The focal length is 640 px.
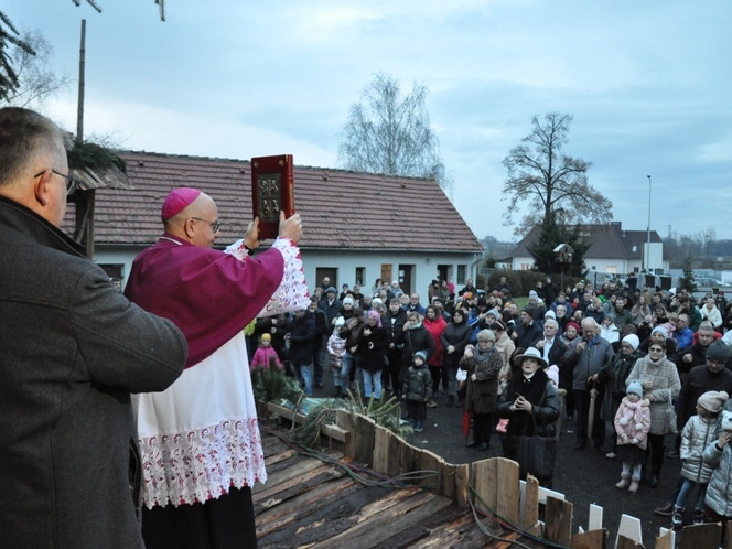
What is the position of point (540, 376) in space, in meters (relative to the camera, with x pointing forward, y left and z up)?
(6.74, -1.84, -1.07)

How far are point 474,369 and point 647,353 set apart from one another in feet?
7.47

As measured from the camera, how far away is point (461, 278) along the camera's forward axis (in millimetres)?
26630

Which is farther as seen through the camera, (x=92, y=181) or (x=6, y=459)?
(x=92, y=181)

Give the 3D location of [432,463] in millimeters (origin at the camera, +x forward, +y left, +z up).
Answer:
(4182, -436, -1236)

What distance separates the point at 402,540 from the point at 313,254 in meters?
19.1

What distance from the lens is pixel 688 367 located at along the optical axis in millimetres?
9094

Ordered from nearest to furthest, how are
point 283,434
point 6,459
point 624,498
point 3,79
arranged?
1. point 6,459
2. point 3,79
3. point 283,434
4. point 624,498

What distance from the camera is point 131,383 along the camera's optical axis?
159 centimetres

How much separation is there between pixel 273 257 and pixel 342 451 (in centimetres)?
280

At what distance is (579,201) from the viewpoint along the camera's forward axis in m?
41.3

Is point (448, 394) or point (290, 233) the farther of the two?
point (448, 394)

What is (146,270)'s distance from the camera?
2507 mm

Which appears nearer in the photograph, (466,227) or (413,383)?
(413,383)

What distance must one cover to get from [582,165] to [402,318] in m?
33.2

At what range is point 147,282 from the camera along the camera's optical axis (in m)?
2.46

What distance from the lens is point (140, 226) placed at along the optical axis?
18.9 m

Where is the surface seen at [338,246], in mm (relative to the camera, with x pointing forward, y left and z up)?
(22511, 952, 991)

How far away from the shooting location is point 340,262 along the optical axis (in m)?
23.0

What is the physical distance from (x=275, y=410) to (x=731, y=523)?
3742 millimetres

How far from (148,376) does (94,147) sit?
409 centimetres

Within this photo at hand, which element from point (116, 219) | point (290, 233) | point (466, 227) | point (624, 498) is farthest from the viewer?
point (466, 227)

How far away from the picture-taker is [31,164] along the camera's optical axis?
1.60 meters
